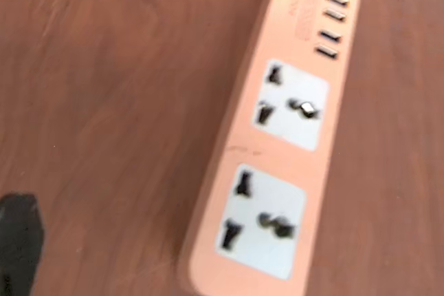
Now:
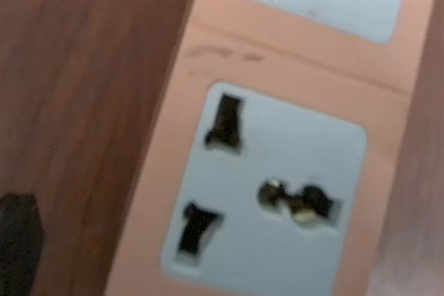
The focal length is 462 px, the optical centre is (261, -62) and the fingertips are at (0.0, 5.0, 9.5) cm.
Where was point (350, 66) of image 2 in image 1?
[298, 161]
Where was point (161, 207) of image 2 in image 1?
[215, 221]
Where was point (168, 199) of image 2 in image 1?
[218, 218]
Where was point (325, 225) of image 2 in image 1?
[288, 238]
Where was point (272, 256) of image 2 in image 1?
[265, 250]
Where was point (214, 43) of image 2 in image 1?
[239, 145]
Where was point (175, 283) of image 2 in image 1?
[221, 257]
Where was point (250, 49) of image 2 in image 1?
[255, 149]
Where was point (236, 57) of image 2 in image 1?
[249, 152]
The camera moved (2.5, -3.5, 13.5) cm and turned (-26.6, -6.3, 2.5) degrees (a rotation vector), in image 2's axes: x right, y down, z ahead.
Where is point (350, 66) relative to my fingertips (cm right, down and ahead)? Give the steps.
Match in image 1: (298, 161)
Lens distortion: small, but non-square pixels can throw off triangulation
Estimated depth ≈ 9.5 cm
Right of the camera ≈ 1.8 cm
Down from the camera ≈ 2.4 cm
Offset = (right, down, depth) - fingertips = (1.8, 2.4, 9.5) - (0.0, 5.0, 9.5) = (1.8, -2.6, 0.0) cm
If I closed now, would that point be between the fingertips? no
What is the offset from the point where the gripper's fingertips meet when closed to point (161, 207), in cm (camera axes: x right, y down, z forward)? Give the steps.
Match in image 1: (215, 221)
Lens distortion: small, but non-square pixels can throw off triangulation
Estimated depth ≈ 8.6 cm
Right of the camera ≈ -1.8 cm
Down from the camera ≈ 4.7 cm
Offset = (right, down, depth) - fingertips = (-1.8, 4.7, 8.6) - (0.0, 5.0, 9.5) = (-1.8, -0.3, -0.9) cm
If I closed now, would that point be between the fingertips? yes
